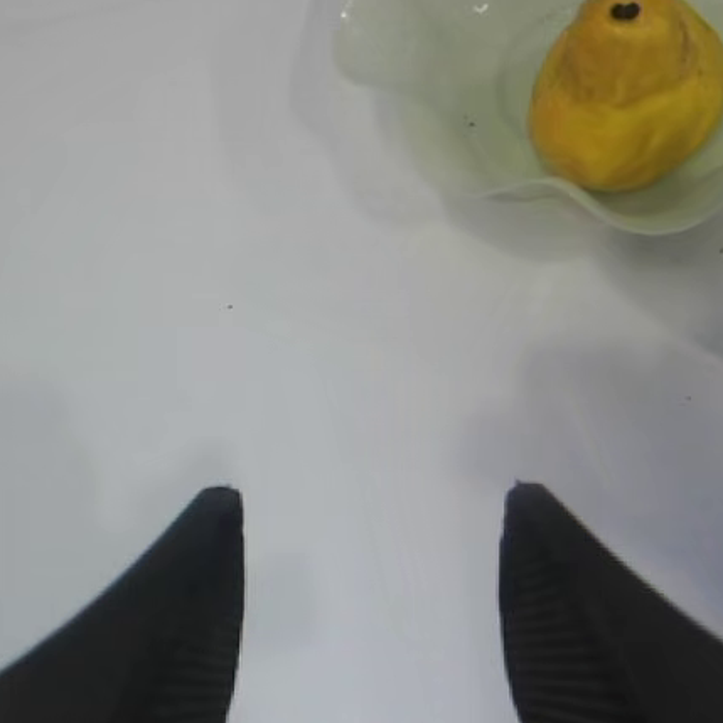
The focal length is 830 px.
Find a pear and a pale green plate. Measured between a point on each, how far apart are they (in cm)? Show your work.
Pear: at (632, 85), depth ≈ 28.4 cm
Pale green plate: at (405, 101), depth ≈ 32.4 cm
Offset in the image plane ≈ 7.5 cm
Depth offset = 32.4 - 28.4 = 4.0 cm
Total distance = √(offset in the image plane² + depth offset²) = √(7.5² + 4.0²) = 8.5 cm
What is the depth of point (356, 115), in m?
0.379
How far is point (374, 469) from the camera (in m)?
0.303
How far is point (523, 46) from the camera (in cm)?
38.0
